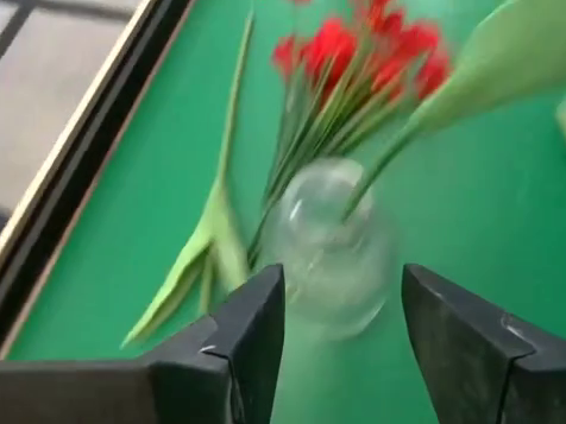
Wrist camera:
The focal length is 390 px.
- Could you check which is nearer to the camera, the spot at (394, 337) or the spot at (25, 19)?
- the spot at (394, 337)
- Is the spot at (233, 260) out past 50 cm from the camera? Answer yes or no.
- no
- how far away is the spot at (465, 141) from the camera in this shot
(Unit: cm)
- 27.0 cm
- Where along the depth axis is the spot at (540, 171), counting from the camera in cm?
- 25.4 cm
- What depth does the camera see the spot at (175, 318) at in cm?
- 24.7 cm
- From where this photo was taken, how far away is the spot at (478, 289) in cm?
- 22.9 cm
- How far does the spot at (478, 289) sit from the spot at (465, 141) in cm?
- 10.7 cm
